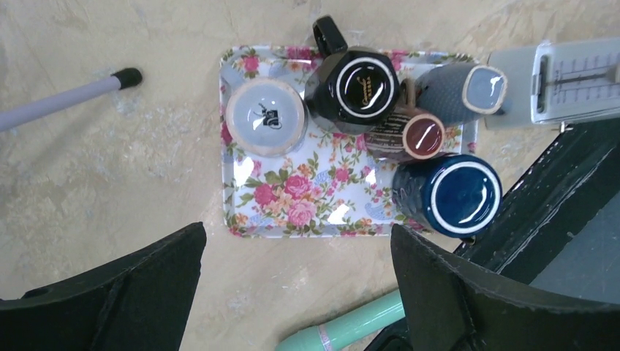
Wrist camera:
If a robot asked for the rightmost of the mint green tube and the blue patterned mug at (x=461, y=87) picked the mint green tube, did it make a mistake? yes
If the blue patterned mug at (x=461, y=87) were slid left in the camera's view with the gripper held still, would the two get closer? yes
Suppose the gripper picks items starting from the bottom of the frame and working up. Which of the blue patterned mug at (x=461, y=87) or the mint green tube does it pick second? the blue patterned mug
